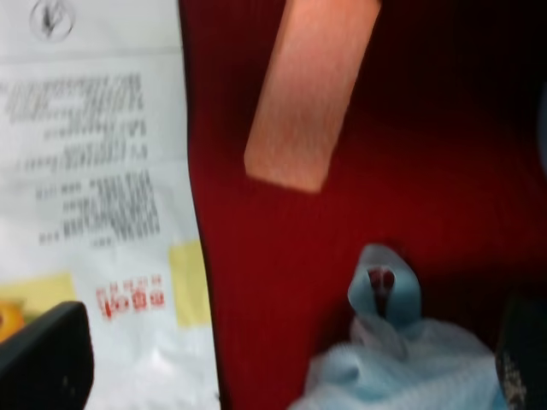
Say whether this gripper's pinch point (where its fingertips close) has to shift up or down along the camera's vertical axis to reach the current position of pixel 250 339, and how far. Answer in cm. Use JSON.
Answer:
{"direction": "down", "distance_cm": 3.0}

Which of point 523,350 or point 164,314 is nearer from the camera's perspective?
point 523,350

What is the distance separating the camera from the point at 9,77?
174 mm

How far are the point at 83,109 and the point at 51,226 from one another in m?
0.044

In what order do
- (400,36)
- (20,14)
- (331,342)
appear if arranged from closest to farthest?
1. (20,14)
2. (400,36)
3. (331,342)

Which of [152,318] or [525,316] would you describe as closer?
[525,316]

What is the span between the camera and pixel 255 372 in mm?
243

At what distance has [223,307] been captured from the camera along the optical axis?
0.751ft

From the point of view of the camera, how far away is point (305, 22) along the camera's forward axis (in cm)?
16.4

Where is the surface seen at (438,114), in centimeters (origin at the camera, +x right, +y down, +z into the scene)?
(6.5, -3.8, 21.1)

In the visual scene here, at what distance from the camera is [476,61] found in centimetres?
20.6

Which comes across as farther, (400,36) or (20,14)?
(400,36)

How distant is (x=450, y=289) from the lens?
239mm

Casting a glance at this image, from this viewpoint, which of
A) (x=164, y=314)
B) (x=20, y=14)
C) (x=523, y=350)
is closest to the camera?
(x=523, y=350)

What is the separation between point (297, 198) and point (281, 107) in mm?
55

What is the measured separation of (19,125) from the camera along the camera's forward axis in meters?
0.178

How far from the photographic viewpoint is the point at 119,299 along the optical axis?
21.0cm

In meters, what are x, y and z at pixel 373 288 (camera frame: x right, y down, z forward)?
(0.041, 0.035, 0.224)

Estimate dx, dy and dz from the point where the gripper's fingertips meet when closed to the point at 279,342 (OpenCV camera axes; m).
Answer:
(-0.003, 0.032, 0.115)

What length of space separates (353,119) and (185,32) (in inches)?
2.85

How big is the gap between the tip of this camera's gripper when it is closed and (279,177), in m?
0.069

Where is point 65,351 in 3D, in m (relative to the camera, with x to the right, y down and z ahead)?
(-0.044, 0.030, 0.108)

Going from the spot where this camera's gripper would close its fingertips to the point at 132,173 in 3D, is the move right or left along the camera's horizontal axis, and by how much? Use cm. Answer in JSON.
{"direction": "left", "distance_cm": 5.8}

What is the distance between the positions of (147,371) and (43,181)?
9.4cm

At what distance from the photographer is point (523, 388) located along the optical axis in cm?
11.2

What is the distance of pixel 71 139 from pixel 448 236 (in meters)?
0.159

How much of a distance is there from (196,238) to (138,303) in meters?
0.035
